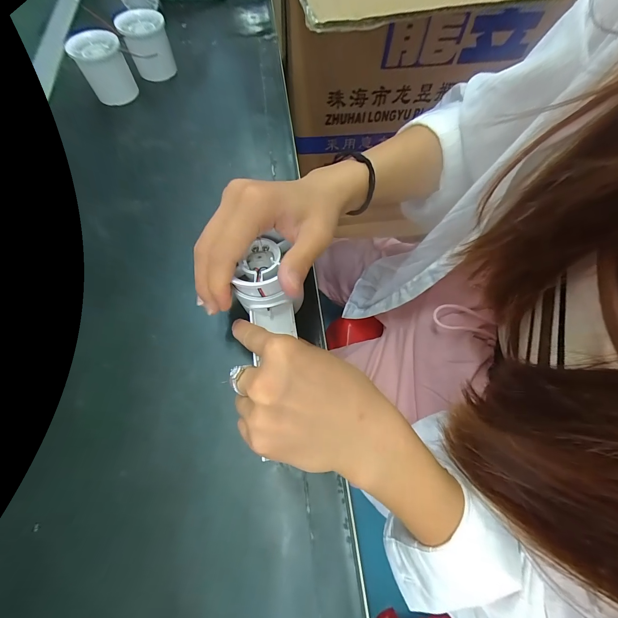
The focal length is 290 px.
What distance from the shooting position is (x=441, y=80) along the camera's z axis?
0.448 metres

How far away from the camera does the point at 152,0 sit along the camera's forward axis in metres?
0.426

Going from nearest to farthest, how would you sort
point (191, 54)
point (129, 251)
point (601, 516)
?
point (601, 516)
point (129, 251)
point (191, 54)

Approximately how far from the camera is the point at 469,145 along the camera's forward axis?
9.70 inches

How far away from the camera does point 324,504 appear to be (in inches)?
7.87

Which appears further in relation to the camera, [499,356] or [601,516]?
[499,356]

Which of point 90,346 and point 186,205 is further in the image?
point 186,205

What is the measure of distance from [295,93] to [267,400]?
489mm

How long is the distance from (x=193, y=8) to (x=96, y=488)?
67.6 cm

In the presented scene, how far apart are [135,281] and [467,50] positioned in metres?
0.544

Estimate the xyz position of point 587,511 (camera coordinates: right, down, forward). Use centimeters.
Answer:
(11.0, 8.0, 11.3)

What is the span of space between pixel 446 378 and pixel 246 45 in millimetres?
551

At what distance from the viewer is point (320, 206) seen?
0.644 ft

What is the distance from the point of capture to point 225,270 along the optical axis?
6.93 inches

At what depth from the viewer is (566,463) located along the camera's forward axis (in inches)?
4.90

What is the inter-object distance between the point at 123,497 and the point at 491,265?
0.317 meters

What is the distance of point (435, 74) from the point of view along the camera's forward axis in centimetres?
44.0

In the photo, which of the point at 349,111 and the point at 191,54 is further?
the point at 349,111

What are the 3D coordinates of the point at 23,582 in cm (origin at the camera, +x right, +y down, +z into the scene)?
(-18.1, 17.3, 18.2)

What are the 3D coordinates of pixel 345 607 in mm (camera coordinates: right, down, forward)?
(23, 186, 180)

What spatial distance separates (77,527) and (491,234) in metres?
0.357

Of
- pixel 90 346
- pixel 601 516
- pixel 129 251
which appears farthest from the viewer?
pixel 129 251

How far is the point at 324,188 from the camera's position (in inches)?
8.38
